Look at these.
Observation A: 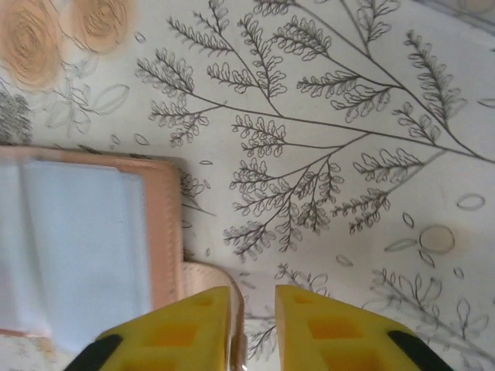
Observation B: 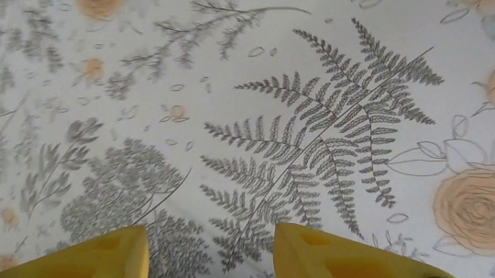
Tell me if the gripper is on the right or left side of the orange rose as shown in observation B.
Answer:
left
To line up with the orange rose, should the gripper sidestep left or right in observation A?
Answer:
left
